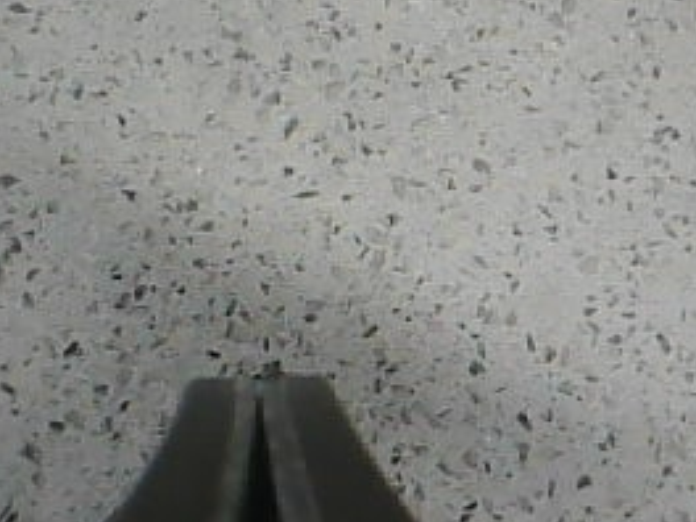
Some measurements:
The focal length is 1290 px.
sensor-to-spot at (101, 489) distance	18.2 centimetres
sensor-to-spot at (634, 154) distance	22.7 centimetres
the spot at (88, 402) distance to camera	18.5 centimetres
